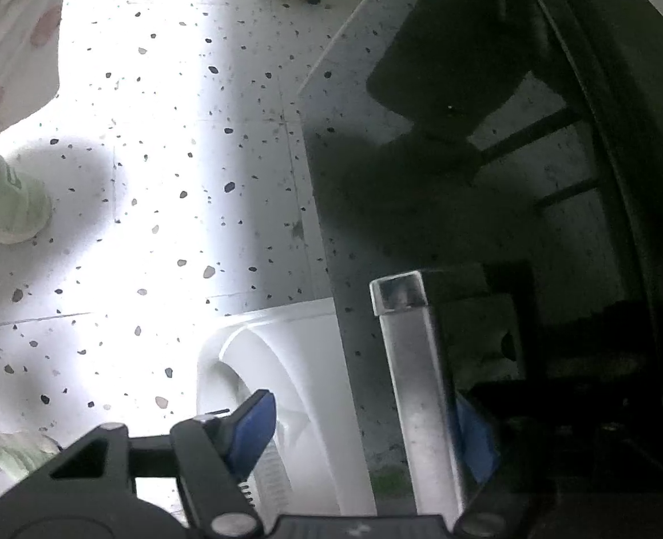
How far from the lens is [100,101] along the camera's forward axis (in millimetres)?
603

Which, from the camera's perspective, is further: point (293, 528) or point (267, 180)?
point (267, 180)

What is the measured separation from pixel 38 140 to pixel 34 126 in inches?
1.18

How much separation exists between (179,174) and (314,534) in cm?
66.1

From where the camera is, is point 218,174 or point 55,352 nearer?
point 55,352

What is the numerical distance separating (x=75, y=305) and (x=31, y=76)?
0.33m

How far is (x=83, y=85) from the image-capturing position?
1.955ft

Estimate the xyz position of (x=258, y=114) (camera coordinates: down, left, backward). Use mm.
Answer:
(-276, 131, -726)

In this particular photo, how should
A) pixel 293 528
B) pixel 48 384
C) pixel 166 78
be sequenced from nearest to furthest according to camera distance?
1. pixel 293 528
2. pixel 48 384
3. pixel 166 78

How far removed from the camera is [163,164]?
24.87 inches

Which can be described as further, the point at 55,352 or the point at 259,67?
the point at 259,67

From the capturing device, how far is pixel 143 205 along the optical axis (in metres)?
0.60

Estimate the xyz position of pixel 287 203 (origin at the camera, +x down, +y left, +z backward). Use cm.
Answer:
(-11.0, 7.3, -71.0)

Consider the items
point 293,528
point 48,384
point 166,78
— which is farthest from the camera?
point 166,78

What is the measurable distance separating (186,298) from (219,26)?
538 millimetres

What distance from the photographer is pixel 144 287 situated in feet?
1.90

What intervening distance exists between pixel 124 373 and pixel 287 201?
372 millimetres

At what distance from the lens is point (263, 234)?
0.68m

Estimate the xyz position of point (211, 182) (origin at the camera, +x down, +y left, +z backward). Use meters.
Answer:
(-0.140, 0.190, -0.663)

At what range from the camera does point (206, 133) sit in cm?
67.7

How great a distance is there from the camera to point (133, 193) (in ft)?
1.97

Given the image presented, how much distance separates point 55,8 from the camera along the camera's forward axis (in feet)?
0.83

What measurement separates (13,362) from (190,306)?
0.28m
